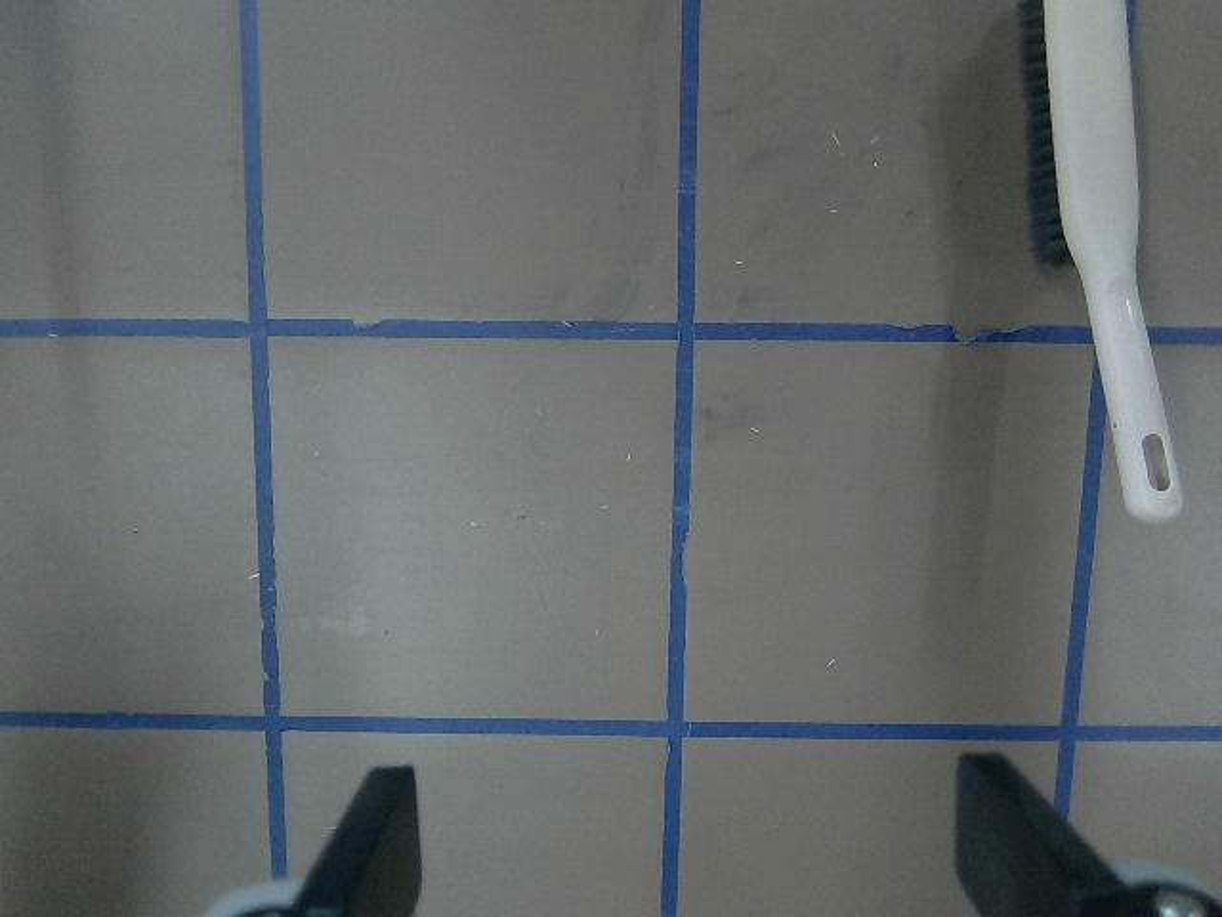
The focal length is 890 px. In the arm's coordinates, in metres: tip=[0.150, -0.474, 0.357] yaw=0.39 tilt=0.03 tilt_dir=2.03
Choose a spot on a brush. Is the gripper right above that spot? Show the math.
Brush: at (1098, 230)
Going straight down, the gripper lands at: (642, 517)
Error right in the picture ≈ 0.228 m
Error up in the picture ≈ 0.150 m
Picture right, in the arm's axes = (cos(yaw), sin(yaw)) = (cos(0.39), sin(0.39)) = (0.925, 0.380)
Picture up, in the arm's axes = (-sin(yaw), cos(yaw)) = (-0.380, 0.925)
Move = error right * picture right + error up * picture up = 0.228 * (0.925, 0.380) + 0.150 * (-0.380, 0.925) = (0.154, 0.225) m
Target = tip + move = (0.150, -0.474) + (0.154, 0.225) = (0.304, -0.249) m
Length of the move = sqrt(0.154^2 + 0.225^2) = 0.273 m
Lined up (within 0.02 m)? 0.273 >= 0.02, so no
